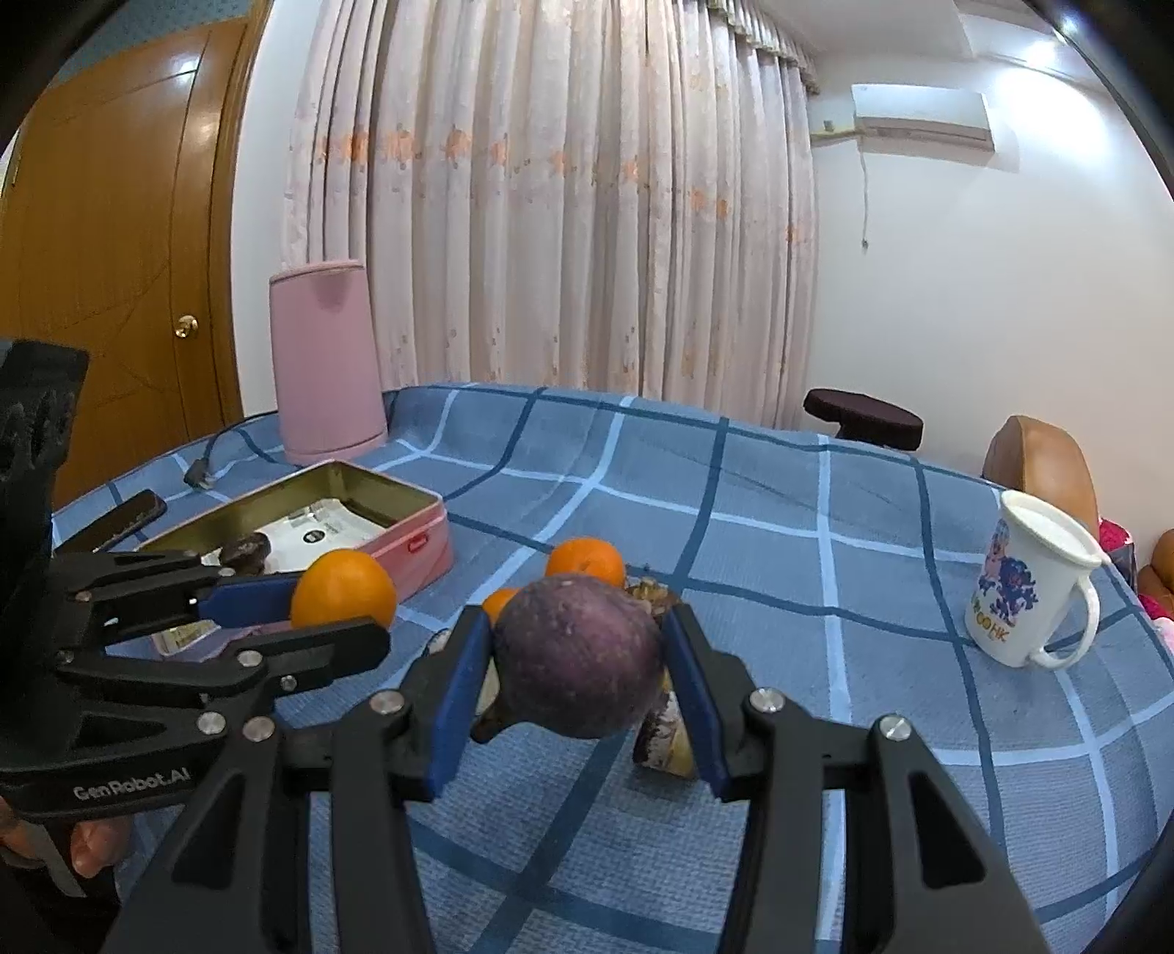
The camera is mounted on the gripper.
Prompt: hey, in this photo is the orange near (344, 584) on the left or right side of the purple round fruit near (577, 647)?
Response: Left

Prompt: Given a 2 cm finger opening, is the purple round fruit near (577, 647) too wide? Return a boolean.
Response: True

